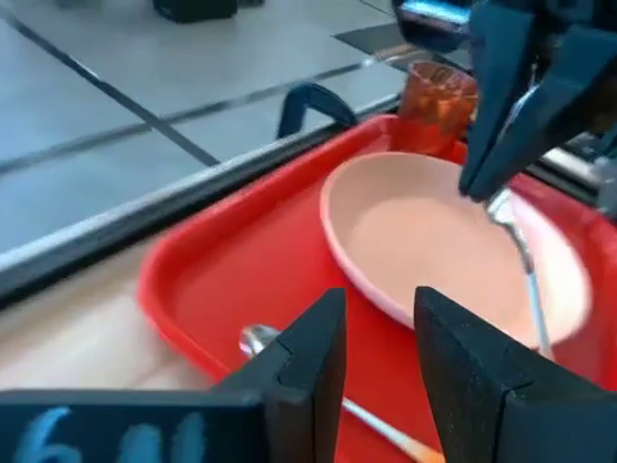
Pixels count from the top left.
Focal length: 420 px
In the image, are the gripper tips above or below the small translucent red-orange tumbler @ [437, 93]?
Below.
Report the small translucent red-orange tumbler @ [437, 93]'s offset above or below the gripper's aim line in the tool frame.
4.6 cm up.
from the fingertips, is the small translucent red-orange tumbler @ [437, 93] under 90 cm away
Yes.
